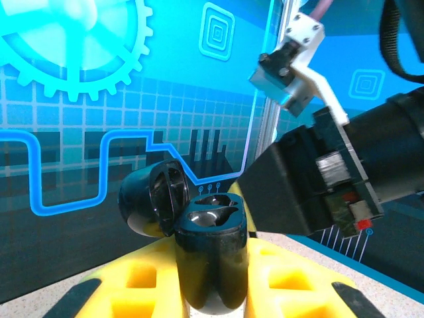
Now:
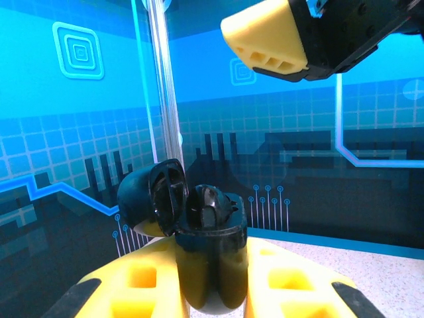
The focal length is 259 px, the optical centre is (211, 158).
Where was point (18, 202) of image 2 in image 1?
[137, 150]
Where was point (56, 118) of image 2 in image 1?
[183, 87]
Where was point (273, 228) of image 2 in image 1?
[344, 253]
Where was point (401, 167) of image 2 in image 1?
out of view
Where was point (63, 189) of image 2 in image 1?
[170, 150]
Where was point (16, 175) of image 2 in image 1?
[143, 127]
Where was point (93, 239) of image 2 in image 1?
hidden
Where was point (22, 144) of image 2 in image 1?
[153, 102]
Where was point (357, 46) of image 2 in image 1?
moved
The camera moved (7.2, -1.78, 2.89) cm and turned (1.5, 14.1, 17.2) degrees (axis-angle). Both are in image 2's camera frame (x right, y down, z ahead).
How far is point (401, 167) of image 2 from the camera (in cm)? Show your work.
Match in image 1: out of view, so can't triangulate
Estimated depth: about 61.0 cm
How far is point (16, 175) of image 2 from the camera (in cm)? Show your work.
Match in image 1: (143, 127)
Lens distortion: small
Corrected for the turn = (143, 127) rotated by (-1.5, -14.1, -17.2) degrees = (64, 165)
Parallax in x = 64 - 16 = 48 px
Pixels from centre = 64 - 211 = -147 px
Depth = (focal length * move right - pixels from centre * move ahead) / parallax = (259 * 7.2 - (-147) * 2.89) / 48 = (1864.8 - (-424.83)) / 48 = 2289.63 / 48 = 47.7 cm
